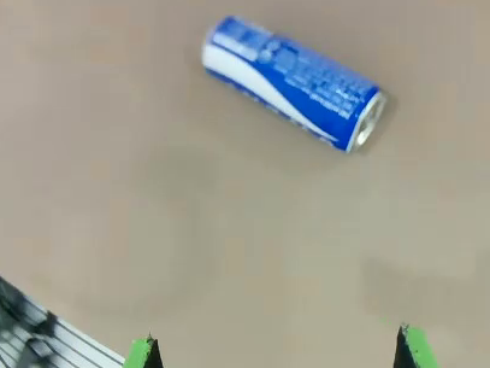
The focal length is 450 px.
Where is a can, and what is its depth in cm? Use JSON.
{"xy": [320, 95], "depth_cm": 28.6}
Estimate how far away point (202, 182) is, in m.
0.38
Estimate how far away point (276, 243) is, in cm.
36.3
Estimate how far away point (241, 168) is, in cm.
36.7
